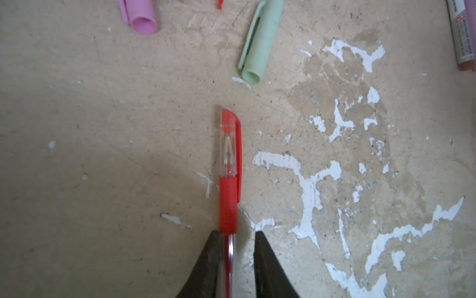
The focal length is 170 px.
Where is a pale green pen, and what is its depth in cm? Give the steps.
Location: (265, 23)
Edges: (247, 36), (272, 43)
Apparent size = √((272 - 247)² + (43 - 36)²) = 26 px
Real size ≈ 1.7 cm
Distance from the camera = focal length × real size / apparent size = 170 × 1.7 / 26 = 11.1 cm
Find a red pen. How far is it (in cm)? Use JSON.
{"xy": [230, 127], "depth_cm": 10.1}
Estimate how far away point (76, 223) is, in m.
0.080
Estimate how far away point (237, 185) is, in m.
0.102
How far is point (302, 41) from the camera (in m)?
0.126
